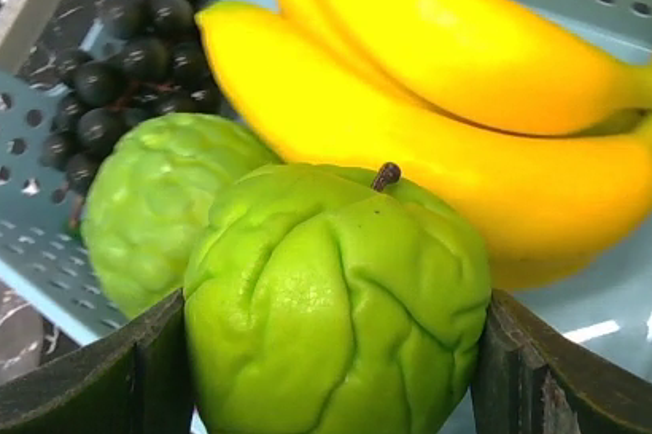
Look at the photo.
[request] Horizontally in the camera view, the space between the bananas at 454,51 and the round green fruit at 344,290 lies on which side of the round green fruit at 344,290, right or left?
[reply] right
[request] Using pixel coordinates with the origin at the top-left corner, does the round green fruit at 344,290 have a larger x value than the bananas at 454,51?
[reply] no
[request] Suppose you list the objects from nearest to farthest relative to the camera. Is the round green fruit at 344,290 listed earlier than the bananas at 454,51?
[reply] yes
